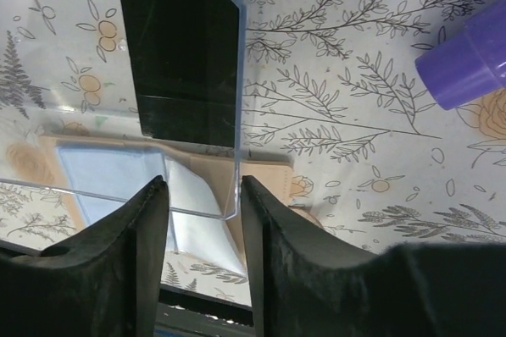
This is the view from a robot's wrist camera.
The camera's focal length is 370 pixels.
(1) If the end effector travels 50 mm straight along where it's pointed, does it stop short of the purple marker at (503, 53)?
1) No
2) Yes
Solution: 1
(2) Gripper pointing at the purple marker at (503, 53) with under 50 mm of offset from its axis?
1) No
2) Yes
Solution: 1
